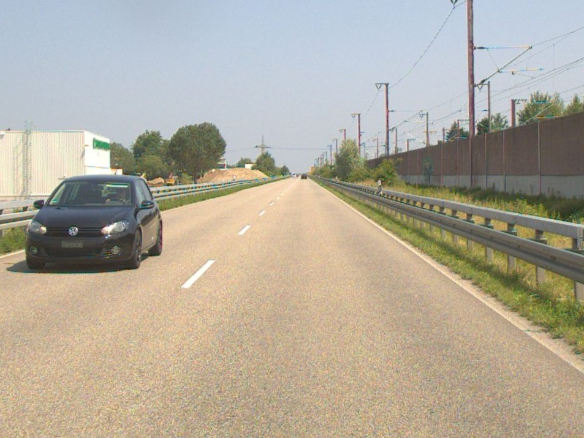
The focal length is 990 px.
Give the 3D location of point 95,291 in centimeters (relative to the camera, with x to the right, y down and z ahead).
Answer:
(-255, 90, 1299)

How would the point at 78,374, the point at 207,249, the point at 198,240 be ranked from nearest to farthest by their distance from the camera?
the point at 78,374 < the point at 207,249 < the point at 198,240

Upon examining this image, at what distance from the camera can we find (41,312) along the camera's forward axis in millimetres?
11078

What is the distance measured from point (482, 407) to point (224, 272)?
29.7 feet

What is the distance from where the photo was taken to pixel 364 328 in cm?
1006

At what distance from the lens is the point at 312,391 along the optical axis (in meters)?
7.11

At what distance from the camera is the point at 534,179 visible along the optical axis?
43495 mm

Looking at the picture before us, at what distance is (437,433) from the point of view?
598cm

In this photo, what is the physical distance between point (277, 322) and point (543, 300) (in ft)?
10.6

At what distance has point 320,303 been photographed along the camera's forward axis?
1188 cm

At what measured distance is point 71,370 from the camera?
778cm

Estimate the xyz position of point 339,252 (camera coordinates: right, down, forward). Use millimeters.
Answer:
(954, 628, 19739)

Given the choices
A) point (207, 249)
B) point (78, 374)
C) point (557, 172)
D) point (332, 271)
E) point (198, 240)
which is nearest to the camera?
point (78, 374)

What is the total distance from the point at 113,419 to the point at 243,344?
286 centimetres

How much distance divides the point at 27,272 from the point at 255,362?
27.6 feet

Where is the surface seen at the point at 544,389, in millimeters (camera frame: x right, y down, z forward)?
(1851, 1192, 7255)

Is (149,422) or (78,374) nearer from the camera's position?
(149,422)

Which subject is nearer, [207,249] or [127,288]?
[127,288]

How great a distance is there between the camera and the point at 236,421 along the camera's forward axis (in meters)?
6.39

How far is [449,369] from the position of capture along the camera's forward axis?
26.3ft

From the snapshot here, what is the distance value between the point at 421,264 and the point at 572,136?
22.0 meters

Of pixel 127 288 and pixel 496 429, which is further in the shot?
pixel 127 288

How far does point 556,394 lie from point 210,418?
8.20 ft
